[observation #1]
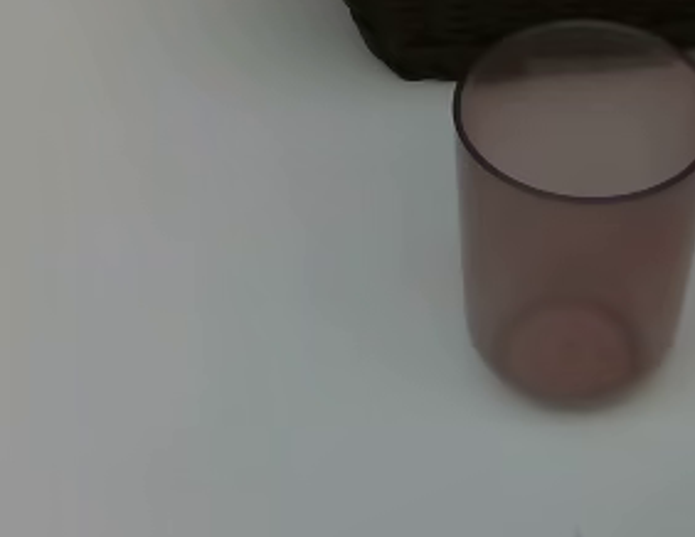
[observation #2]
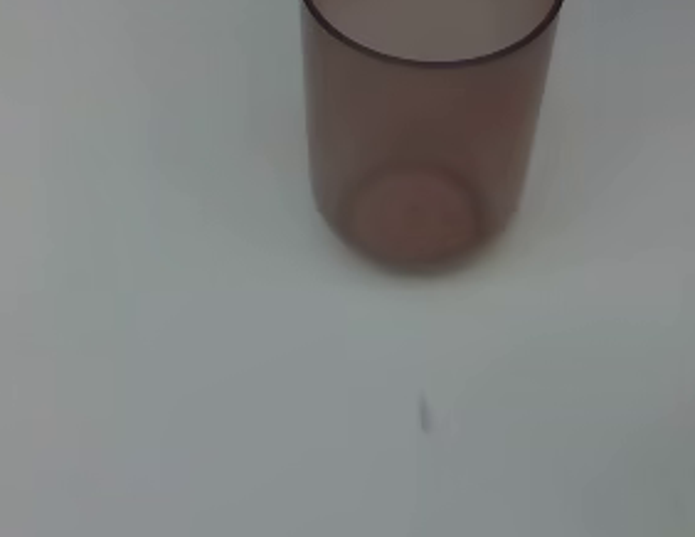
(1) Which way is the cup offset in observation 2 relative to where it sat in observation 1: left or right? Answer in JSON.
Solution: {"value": "left"}
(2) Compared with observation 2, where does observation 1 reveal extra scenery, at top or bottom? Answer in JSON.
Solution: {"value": "top"}
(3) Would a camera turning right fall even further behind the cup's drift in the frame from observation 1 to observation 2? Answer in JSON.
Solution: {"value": "yes"}
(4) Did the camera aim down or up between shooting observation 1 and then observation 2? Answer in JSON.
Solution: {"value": "down"}
